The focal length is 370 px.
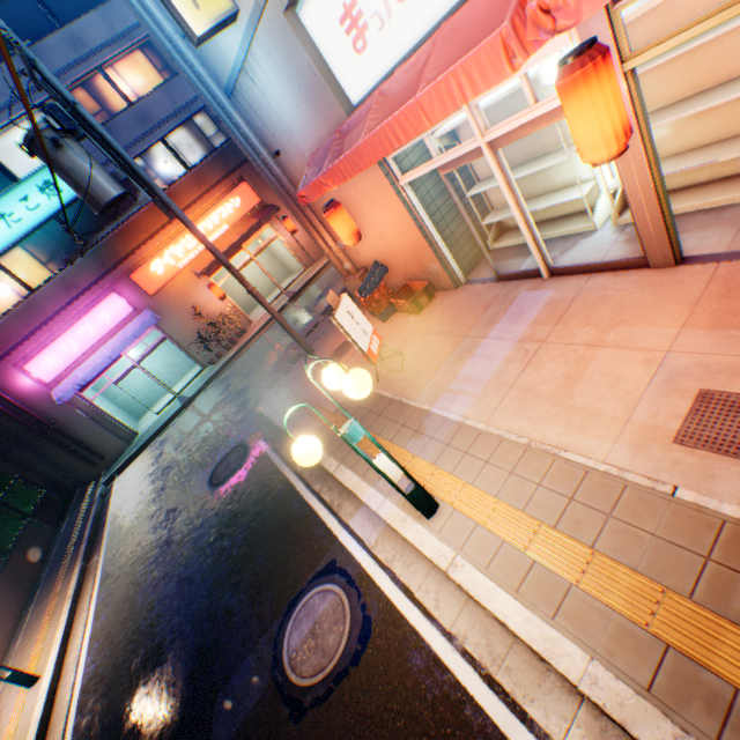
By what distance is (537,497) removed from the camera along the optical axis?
12.3 feet

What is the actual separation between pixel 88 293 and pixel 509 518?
18.3 metres

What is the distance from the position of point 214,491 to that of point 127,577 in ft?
8.65

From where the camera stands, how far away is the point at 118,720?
18.0ft

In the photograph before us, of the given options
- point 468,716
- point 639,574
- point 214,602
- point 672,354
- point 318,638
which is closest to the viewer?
point 639,574

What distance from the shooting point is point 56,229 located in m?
15.2

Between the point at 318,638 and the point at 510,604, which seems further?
the point at 318,638

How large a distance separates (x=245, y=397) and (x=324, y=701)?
9628 millimetres

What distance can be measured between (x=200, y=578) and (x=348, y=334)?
517 cm

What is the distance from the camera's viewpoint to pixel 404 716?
10.9 feet

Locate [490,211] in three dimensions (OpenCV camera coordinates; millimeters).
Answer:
(2648, -3484, 8109)

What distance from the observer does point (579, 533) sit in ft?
10.8

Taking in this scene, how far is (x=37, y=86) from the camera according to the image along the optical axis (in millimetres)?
7559

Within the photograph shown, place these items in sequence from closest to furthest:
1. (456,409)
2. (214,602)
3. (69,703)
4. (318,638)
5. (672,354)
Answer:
1. (672,354)
2. (318,638)
3. (456,409)
4. (214,602)
5. (69,703)

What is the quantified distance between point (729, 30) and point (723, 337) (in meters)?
3.18

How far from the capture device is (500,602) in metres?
3.29

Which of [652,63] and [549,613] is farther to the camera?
[652,63]

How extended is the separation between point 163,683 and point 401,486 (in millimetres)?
4634

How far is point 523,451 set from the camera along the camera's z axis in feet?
13.8

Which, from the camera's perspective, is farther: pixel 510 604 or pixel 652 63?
pixel 652 63

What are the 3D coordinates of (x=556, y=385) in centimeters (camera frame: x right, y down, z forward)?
(231, 19, 458)

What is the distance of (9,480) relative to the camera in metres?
36.1

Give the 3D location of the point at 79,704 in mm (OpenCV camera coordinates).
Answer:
(-4961, 5711, 6312)
